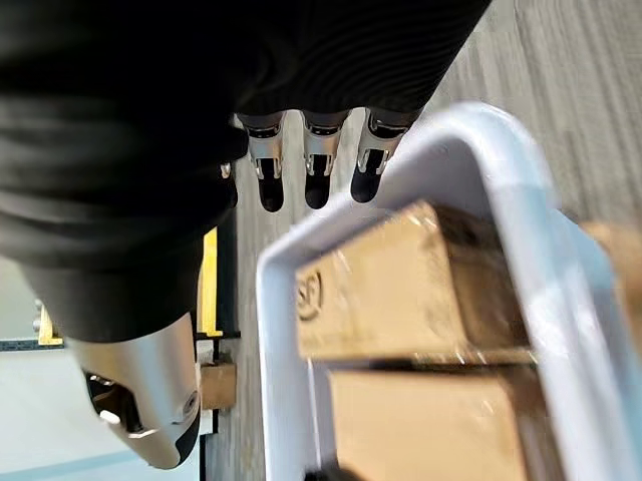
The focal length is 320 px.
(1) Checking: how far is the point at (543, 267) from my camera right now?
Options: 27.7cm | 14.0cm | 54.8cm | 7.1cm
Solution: 14.0cm
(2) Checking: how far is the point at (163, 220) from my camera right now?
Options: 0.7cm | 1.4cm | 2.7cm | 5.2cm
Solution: 5.2cm
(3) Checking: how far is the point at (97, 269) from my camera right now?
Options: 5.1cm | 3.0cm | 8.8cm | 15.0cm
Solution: 5.1cm
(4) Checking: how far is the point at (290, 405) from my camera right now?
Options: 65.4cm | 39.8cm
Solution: 39.8cm
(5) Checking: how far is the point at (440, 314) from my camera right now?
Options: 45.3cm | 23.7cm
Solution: 23.7cm
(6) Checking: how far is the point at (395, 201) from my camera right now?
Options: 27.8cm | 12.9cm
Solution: 27.8cm
